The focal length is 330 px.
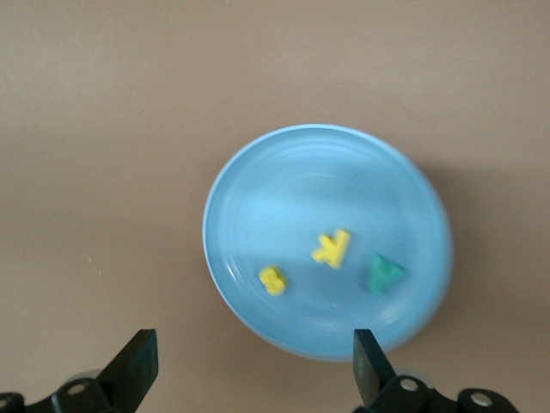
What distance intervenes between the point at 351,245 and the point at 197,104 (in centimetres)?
18.0

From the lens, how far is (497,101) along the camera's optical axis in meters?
0.231

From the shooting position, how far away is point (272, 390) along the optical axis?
13.66 inches

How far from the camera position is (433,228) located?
243mm

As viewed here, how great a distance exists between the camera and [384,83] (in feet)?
0.812

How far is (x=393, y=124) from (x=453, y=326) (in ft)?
0.578

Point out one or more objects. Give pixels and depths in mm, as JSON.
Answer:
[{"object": "blue plate", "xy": [301, 189], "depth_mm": 278}]

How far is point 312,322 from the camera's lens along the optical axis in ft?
0.991

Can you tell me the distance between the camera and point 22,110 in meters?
0.346

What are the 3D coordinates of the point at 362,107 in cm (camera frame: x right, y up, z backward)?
(6.5, 7.9, -25.6)

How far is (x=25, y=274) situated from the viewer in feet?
1.335

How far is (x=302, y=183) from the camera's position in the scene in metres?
0.276

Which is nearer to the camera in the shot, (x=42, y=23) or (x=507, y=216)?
(x=507, y=216)

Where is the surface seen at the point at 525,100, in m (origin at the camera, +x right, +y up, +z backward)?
(0.170, 0.075, -0.226)

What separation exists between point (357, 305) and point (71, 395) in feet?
0.759

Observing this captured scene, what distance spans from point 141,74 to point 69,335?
13.05 inches

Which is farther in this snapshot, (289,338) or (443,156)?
(289,338)
